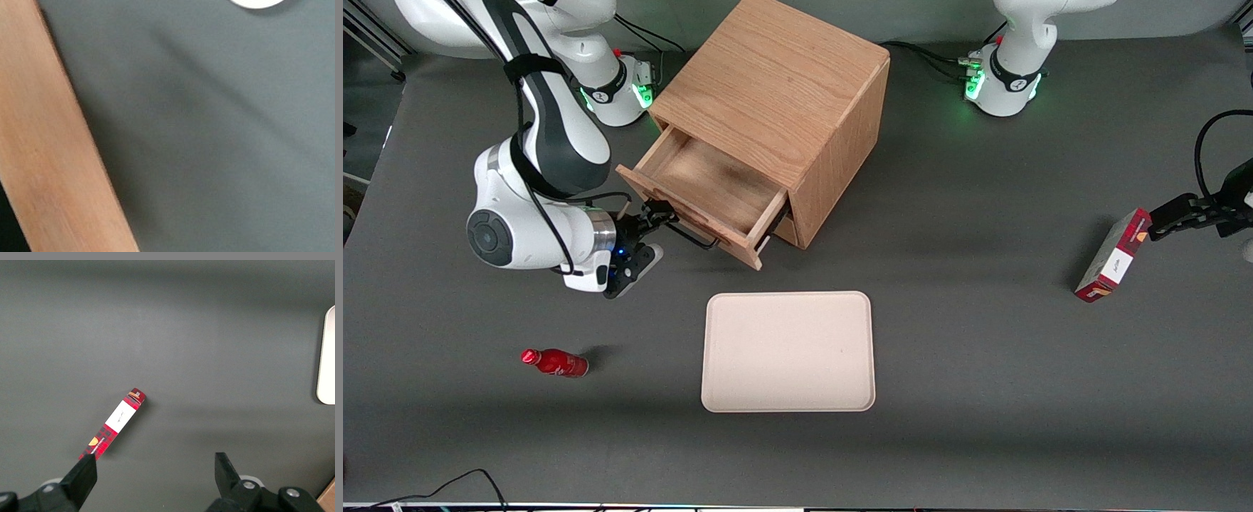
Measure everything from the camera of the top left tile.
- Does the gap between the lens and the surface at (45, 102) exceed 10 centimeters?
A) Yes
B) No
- A
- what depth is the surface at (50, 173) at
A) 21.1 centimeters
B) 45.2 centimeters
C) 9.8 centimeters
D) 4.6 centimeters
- A
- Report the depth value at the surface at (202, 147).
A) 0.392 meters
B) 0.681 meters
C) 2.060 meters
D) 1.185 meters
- A
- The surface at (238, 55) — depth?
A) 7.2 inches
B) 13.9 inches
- B
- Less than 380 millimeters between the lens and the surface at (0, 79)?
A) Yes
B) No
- A
